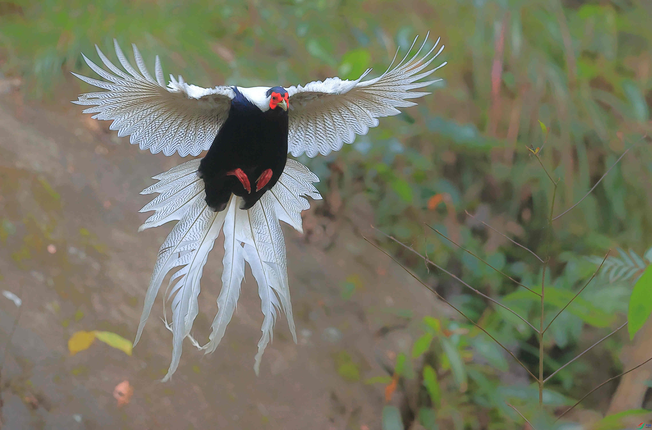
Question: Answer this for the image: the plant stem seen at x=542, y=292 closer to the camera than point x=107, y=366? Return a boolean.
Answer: true

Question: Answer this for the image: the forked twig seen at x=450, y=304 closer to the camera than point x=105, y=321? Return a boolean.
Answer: true

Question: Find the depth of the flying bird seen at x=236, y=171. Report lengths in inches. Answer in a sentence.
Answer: From the lens, the flying bird seen at x=236, y=171 is about 49.7 in away.

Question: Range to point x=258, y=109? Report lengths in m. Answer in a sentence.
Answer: The distance from the camera to point x=258, y=109 is 1.217 m.

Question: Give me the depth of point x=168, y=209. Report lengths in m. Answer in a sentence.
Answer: Point x=168, y=209 is at a depth of 1.358 m.

